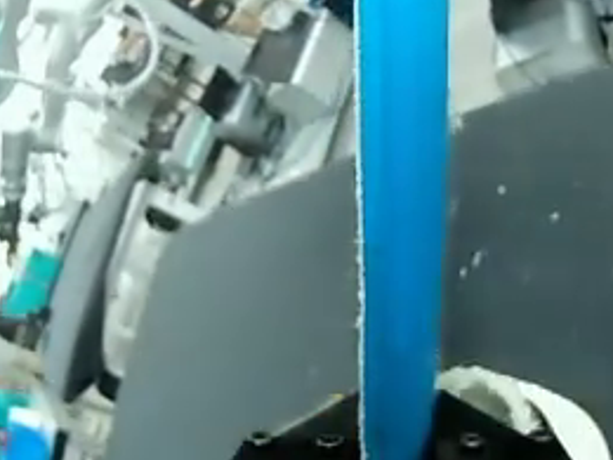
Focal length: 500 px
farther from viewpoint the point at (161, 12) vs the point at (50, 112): The point at (161, 12).
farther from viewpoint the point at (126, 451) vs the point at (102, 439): The point at (102, 439).
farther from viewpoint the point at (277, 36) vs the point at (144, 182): The point at (277, 36).
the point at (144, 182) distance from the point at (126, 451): 0.9 m.
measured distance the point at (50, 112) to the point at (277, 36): 1.0 m.
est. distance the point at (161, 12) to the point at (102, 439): 1.7 m.
